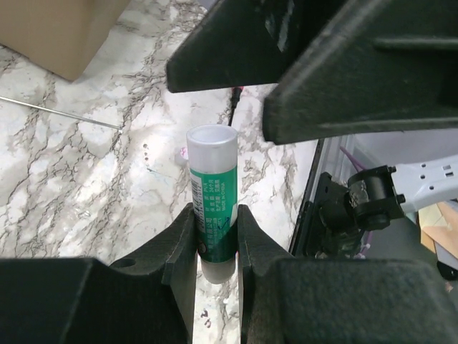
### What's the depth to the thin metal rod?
~0.311m

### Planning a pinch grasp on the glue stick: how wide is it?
~0.018m

